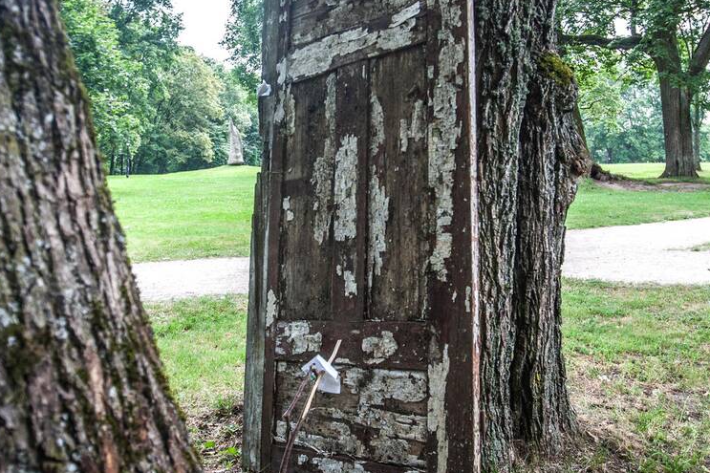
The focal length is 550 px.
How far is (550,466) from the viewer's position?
108 inches

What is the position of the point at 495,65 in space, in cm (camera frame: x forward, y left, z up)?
(245, -64, 78)

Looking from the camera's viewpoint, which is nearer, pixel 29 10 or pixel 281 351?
pixel 29 10

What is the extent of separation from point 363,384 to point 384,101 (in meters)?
1.16

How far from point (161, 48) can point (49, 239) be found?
29.7 meters

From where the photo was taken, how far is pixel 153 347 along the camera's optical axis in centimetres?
137

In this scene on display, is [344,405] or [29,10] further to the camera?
[344,405]

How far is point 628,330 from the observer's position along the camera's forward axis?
16.8ft

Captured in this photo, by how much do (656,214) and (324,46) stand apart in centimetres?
1205

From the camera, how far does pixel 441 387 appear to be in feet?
6.79

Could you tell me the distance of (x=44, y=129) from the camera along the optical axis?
1.11 meters

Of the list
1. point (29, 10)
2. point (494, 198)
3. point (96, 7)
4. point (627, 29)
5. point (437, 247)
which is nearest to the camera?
point (29, 10)

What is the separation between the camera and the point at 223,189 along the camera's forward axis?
23485 mm

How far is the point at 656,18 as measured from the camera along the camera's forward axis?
13289 millimetres

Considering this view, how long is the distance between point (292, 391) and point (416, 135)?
4.21ft

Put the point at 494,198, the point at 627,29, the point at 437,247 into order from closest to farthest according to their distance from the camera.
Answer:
the point at 437,247 → the point at 494,198 → the point at 627,29

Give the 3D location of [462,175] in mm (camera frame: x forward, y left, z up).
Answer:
(2018, -399, 229)

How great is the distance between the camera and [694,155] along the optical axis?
18760mm

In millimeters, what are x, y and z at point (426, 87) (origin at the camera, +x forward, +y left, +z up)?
(2088, -280, 580)

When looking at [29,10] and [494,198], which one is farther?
[494,198]

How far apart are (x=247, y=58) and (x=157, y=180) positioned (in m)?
13.8

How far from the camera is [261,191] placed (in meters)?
2.65

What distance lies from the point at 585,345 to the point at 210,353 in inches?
128
